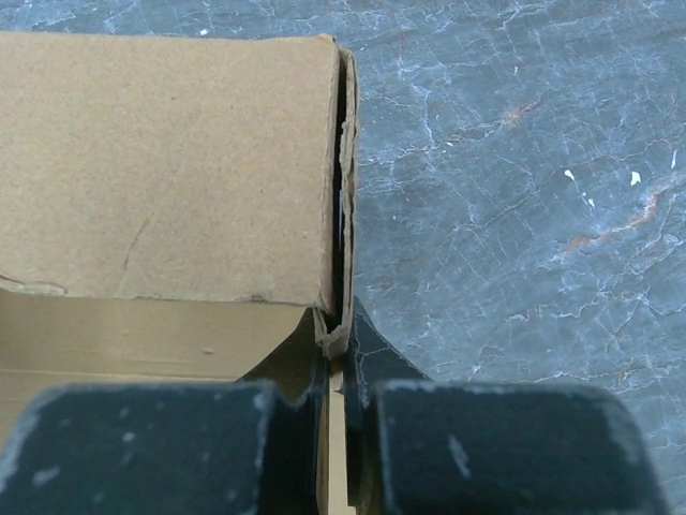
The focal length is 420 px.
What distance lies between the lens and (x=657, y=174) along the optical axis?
291 millimetres

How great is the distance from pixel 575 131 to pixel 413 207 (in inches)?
5.19

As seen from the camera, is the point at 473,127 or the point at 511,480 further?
the point at 473,127

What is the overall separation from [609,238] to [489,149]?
0.101 meters

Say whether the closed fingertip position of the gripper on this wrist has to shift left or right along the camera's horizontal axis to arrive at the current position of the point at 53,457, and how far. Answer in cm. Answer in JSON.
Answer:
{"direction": "left", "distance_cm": 2.0}

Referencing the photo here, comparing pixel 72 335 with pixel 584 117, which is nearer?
pixel 72 335

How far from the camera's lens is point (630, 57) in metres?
0.308

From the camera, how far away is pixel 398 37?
0.303 m

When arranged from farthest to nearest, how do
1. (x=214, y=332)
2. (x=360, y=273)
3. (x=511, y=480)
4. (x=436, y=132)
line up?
(x=436, y=132) > (x=360, y=273) > (x=214, y=332) > (x=511, y=480)

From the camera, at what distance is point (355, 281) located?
26.7cm

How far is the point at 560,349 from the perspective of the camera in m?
0.265

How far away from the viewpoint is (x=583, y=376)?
263 millimetres

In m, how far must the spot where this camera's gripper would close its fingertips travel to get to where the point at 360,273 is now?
0.121

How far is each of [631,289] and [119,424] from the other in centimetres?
32.0

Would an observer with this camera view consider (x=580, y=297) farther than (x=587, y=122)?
No

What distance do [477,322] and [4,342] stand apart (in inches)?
11.29

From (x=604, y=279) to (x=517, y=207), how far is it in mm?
74

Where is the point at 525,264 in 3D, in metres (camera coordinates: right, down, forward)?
(0.121, 0.004, 0.275)

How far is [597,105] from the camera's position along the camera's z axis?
0.300 meters

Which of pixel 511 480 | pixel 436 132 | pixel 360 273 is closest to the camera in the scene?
pixel 511 480

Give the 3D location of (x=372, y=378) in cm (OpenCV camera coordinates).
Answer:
(0.6, 2.2, 7.9)

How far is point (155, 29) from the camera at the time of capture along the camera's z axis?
0.297 meters

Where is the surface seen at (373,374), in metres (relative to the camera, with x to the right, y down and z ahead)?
(0.006, 0.022, 0.081)

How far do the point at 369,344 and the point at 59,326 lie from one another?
0.756 ft

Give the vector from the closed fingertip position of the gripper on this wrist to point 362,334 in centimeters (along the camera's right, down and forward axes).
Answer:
(0.7, 0.2, -4.3)

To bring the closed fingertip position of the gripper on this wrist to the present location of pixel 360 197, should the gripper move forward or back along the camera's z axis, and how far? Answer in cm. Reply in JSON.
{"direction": "forward", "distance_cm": 12.9}

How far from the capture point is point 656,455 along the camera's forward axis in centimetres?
25.5
